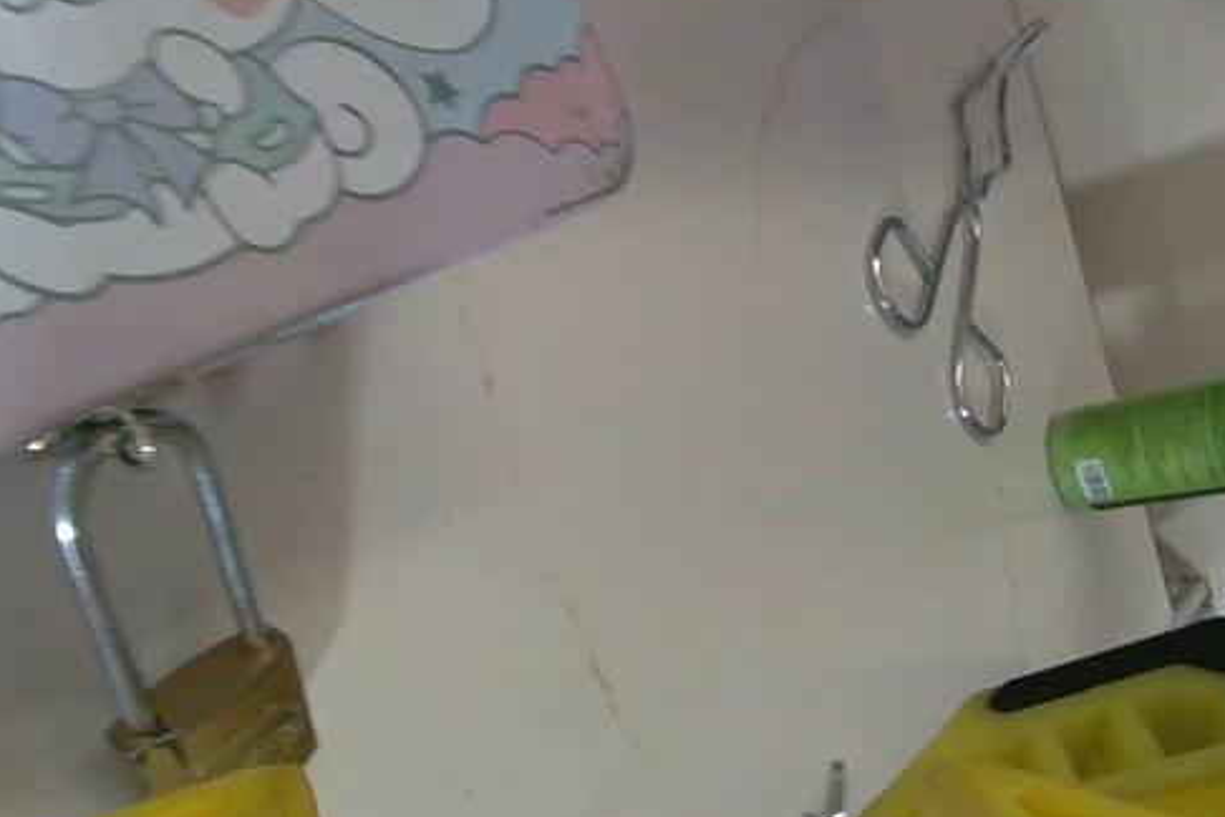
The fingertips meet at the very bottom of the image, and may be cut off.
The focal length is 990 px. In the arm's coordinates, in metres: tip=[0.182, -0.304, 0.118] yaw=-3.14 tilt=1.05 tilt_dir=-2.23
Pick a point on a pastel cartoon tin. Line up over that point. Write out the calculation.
Pastel cartoon tin: pixel (122, 69)
Spot straight below the gripper: (159, 791)
Offset right in the image ≈ -0.044 m
Offset up in the image ≈ 0.075 m
Image right, in the arm's axes = (cos(yaw), sin(yaw)) = (cos(-3.14), sin(-3.14)) = (-1.000, -0.002)
Image up, in the arm's axes = (-sin(yaw), cos(yaw)) = (0.002, -1.000)
Move = offset right · image right + offset up · image up = -0.044 · (-1.000, -0.002) + 0.075 · (0.002, -1.000) = (0.044, -0.075) m
Target = tip + move = (0.182, -0.304) + (0.044, -0.075) = (0.226, -0.379) m
Length of the move = √(0.044² + (-0.075)²) = 0.087 m
Lined up before the move (within 0.02 m)? 0.087 ≥ 0.02, so no
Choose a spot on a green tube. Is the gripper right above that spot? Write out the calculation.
Green tube: pixel (1201, 437)
Spot straight below the gripper: (159, 791)
Offset right in the image ≈ 0.390 m
Offset up in the image ≈ 0.129 m
Image right, in the arm's axes = (cos(yaw), sin(yaw)) = (cos(-3.14), sin(-3.14)) = (-1.000, -0.002)
Image up, in the arm's axes = (-sin(yaw), cos(yaw)) = (0.002, -1.000)
Move = offset right · image right + offset up · image up = 0.390 · (-1.000, -0.002) + 0.129 · (0.002, -1.000) = (-0.390, -0.130) m
Target = tip + move = (0.182, -0.304) + (-0.390, -0.130) = (-0.208, -0.434) m
Length of the move = √((-0.390)² + (-0.130)²) = 0.411 m
Lined up (within 0.02 m)? 0.411 ≥ 0.02, so no
